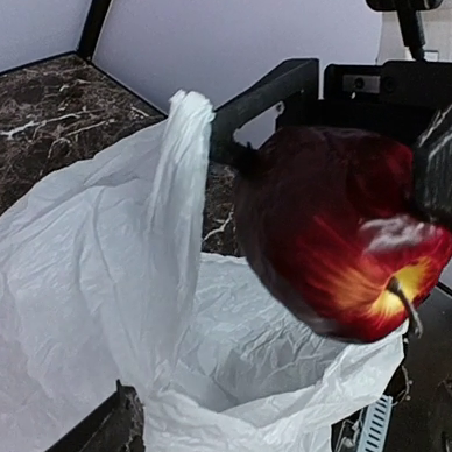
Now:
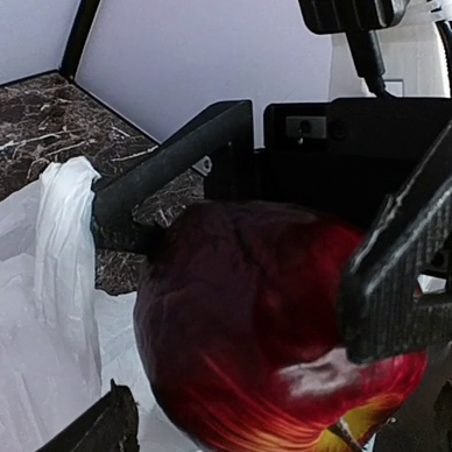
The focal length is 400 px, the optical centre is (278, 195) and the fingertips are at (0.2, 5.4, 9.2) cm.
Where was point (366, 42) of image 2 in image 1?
[413, 19]
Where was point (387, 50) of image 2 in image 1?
[427, 27]
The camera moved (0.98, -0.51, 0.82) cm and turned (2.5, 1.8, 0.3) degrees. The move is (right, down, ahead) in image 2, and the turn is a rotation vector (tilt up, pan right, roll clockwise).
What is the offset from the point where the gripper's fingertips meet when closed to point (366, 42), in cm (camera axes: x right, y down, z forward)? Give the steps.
Same point in image 1: (413, 19)
Lens distortion: too large to triangulate
Depth by eye ≈ 13.2 cm
Right of the camera ≈ 3.1 cm
Down from the camera ≈ -5.4 cm
Offset = (right, down, depth) - fingertips = (3.1, -5.4, 13.2) - (0.2, 5.4, 9.2) = (2.9, -10.8, 4.0) cm
Would closing now pinch that exact spot? no
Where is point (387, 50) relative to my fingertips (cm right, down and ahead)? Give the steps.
Same point in image 1: (427, 27)
Lens distortion: too large to triangulate
Depth by eye ≈ 14.4 cm
Right of the camera ≈ 4.2 cm
Down from the camera ≈ -5.6 cm
Offset = (right, down, depth) - fingertips = (4.2, -5.6, 14.4) - (0.2, 5.4, 9.2) = (4.0, -11.0, 5.2) cm
Would closing now pinch that exact spot? no
